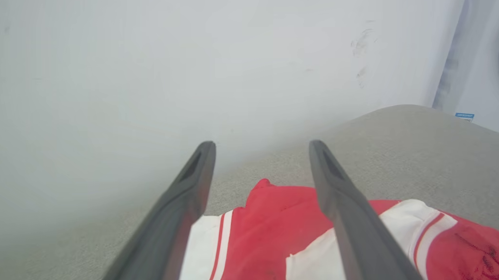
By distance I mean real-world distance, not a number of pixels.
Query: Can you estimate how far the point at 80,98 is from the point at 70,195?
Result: It comes to 21.6cm.
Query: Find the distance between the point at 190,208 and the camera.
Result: Close to 8.0cm.
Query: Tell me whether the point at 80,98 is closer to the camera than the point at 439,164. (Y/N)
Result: N.
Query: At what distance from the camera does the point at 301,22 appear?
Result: I'd say 49.6cm.
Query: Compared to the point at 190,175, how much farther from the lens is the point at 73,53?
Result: 30.2cm behind.
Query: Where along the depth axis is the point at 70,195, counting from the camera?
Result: The point at 70,195 sits about 50.5cm away.
